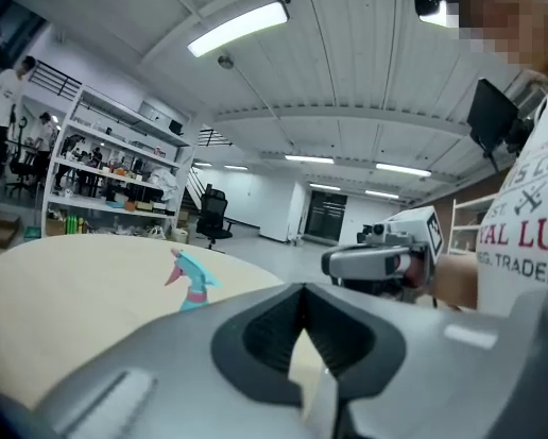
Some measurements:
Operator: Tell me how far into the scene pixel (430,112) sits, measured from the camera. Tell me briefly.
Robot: It's about 1.32m away.
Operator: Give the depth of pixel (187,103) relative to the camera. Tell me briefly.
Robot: The camera is 2.49m from pixel (187,103).
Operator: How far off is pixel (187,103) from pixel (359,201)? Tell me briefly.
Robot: That's roughly 5.43m.
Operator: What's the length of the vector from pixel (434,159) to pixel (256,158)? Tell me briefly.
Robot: I'd say 4.88m.
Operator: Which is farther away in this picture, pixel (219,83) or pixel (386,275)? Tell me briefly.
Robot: The more distant is pixel (219,83).
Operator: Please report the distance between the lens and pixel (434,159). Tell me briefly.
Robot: Roughly 2.32m.
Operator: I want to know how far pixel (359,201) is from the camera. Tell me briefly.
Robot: Around 4.90m.
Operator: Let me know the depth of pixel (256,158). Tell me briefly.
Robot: Roughly 4.91m from the viewpoint.
